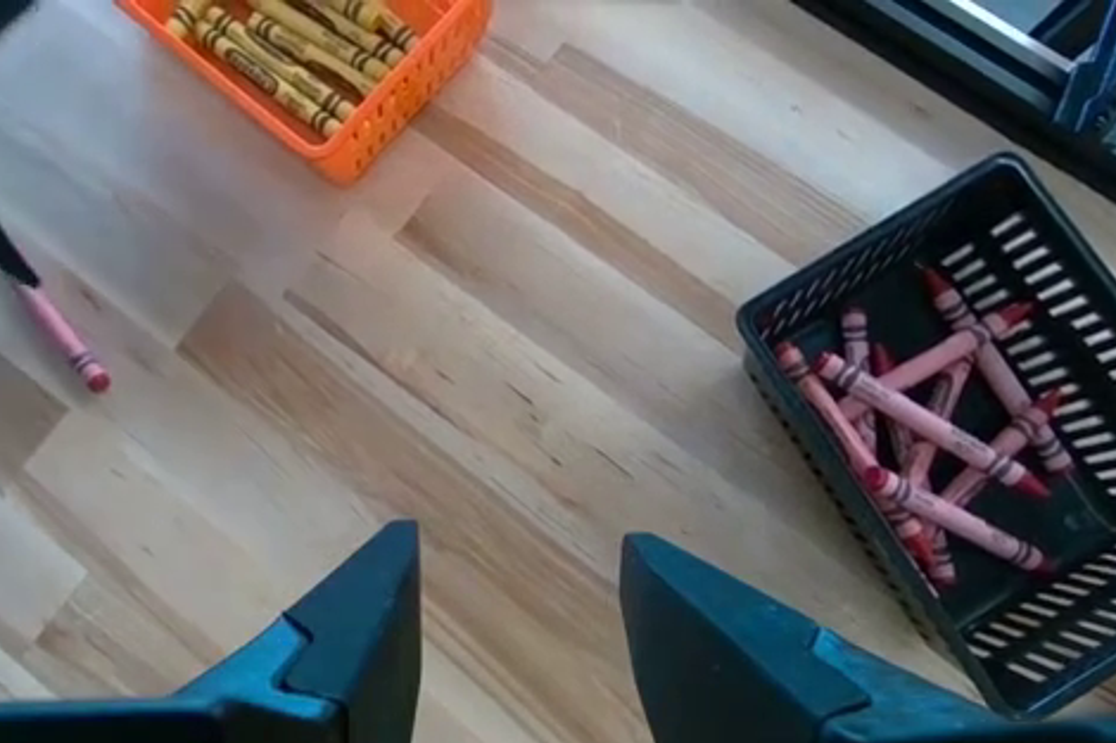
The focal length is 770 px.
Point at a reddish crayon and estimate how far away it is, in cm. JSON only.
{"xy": [1000, 466], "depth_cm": 26.9}
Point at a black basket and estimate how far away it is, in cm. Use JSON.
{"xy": [1041, 632], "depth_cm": 26.0}
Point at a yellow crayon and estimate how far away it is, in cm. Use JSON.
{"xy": [245, 39], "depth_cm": 32.0}
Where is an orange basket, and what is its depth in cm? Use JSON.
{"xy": [354, 150], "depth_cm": 28.5}
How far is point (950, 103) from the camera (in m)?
0.316
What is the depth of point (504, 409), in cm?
30.5
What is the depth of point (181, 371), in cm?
31.2
